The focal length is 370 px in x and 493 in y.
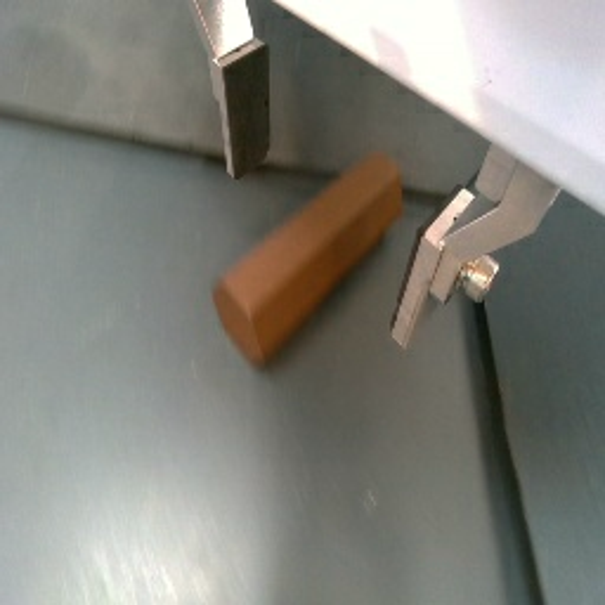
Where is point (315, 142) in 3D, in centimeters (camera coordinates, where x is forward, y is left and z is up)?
(21.0, -1.1, 6.9)

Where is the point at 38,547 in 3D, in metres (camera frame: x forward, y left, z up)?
(0.123, 0.086, -0.061)

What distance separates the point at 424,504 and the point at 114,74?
22.6cm

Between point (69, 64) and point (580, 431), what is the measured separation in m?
0.277

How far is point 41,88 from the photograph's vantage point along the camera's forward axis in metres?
0.209

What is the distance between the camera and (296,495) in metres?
0.139

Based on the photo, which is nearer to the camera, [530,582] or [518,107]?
[518,107]

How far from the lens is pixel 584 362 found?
0.456 ft

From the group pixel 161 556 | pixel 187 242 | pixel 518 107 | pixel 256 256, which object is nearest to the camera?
pixel 518 107

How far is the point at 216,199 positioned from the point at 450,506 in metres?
0.159

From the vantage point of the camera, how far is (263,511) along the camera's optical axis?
0.442 ft

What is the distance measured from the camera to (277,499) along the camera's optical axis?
13.7 cm

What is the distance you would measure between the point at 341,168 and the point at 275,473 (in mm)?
133

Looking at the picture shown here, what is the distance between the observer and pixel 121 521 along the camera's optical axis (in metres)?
0.129

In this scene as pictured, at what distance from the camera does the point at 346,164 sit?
8.32 inches

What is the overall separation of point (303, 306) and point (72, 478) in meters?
0.100

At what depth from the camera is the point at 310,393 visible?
0.158 meters

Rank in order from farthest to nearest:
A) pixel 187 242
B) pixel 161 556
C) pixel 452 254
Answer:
1. pixel 187 242
2. pixel 161 556
3. pixel 452 254

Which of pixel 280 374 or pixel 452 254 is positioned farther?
pixel 280 374

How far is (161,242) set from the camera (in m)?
0.188

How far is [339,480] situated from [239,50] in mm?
130

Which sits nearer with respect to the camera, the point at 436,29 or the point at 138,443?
the point at 436,29

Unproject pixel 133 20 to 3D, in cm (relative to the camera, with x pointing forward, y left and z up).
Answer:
(20.2, 8.9, 11.8)
